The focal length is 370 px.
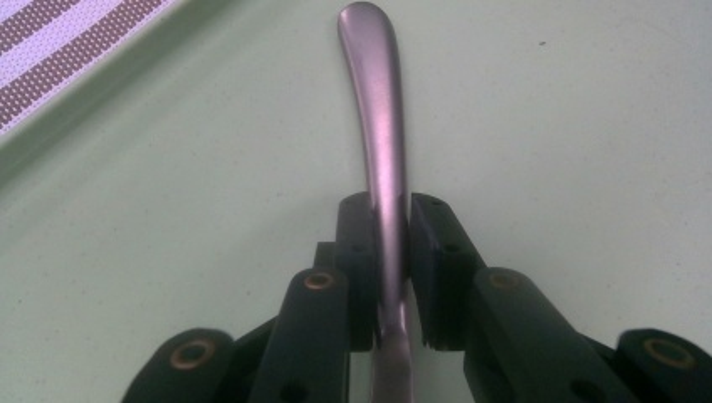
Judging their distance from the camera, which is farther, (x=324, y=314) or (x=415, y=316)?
(x=415, y=316)

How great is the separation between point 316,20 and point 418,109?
49mm

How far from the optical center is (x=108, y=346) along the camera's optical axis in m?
0.107

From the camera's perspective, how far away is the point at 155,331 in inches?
4.27

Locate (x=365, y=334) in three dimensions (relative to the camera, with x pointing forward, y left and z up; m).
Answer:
(0.077, -0.002, -0.028)

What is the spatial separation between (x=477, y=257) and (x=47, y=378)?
12.4 centimetres

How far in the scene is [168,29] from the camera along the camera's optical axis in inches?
4.65

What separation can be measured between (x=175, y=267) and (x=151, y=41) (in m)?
0.073

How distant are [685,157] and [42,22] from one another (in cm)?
23.3

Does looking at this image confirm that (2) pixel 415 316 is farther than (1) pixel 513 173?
No

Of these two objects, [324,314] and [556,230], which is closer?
[324,314]

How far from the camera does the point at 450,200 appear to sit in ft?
0.394

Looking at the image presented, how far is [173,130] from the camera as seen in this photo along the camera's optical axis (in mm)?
120

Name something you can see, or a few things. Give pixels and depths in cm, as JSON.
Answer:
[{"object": "metal utensil handle", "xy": [382, 118], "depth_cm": 10.6}]

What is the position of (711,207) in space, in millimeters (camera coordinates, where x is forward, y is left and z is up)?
(125, -123, -2)

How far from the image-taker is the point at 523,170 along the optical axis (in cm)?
12.3

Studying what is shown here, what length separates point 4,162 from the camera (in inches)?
4.25

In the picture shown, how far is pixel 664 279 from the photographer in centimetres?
11.9
